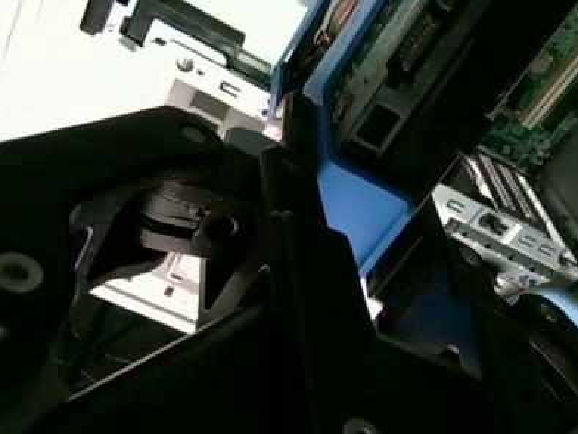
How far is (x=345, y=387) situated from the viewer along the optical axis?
0.240 feet

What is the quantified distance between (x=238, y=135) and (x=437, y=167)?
46 millimetres

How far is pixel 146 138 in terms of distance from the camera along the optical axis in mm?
102

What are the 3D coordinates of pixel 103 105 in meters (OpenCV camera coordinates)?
(-0.161, -0.097, 0.508)

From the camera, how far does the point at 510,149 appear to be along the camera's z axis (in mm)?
487

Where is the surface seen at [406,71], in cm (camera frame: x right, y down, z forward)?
(2.6, -3.2, 12.6)

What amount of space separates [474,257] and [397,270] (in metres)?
0.017

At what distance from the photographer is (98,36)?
0.303 m

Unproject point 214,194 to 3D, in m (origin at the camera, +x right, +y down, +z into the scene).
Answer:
(-0.014, -0.004, 0.108)

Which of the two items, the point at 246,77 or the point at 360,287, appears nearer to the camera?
the point at 360,287

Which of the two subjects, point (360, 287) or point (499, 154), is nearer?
point (360, 287)

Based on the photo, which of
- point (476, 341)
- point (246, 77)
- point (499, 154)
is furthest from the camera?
point (499, 154)

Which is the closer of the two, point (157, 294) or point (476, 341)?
point (476, 341)

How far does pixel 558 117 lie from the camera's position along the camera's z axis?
0.468 metres

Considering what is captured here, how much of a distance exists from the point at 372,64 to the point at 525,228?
25.0 cm

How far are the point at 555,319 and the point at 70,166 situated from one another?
0.324 feet

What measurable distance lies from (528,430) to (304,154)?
0.071 metres

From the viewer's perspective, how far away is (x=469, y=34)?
11.7 centimetres

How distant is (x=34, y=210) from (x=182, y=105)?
1.413ft

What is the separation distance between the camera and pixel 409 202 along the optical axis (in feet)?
0.439

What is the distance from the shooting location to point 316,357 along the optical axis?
75 millimetres

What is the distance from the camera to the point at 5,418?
66mm

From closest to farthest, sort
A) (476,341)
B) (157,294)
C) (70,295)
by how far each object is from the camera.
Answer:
(70,295) → (476,341) → (157,294)
